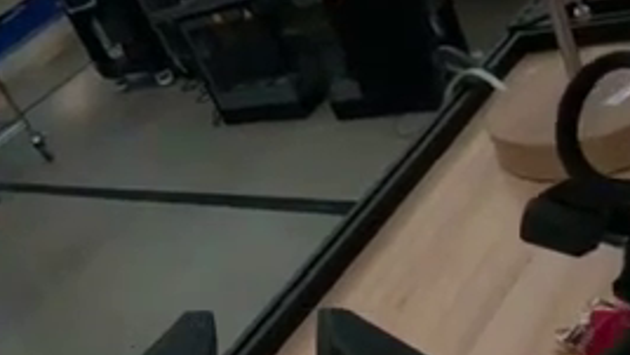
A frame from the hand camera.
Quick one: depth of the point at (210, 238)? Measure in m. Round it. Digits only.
2.56
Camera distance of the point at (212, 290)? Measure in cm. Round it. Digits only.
228
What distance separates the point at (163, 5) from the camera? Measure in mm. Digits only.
3826
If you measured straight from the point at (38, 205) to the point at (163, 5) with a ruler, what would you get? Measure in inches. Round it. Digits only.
47
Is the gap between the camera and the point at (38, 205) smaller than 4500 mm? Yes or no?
Yes.
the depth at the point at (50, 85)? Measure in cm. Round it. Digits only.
486
